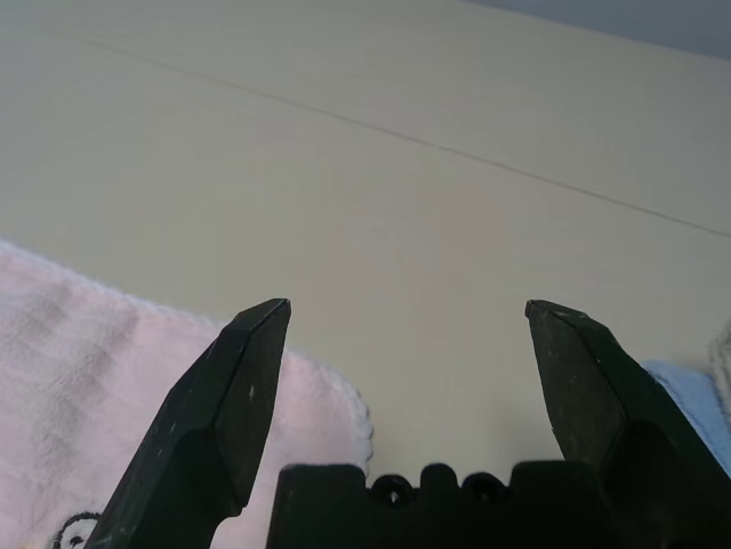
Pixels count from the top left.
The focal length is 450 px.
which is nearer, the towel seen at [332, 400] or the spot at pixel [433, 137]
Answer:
the towel seen at [332, 400]
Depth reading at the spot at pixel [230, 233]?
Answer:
253 millimetres
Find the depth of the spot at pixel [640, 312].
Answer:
247 millimetres
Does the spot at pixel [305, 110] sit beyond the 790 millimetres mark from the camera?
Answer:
nope
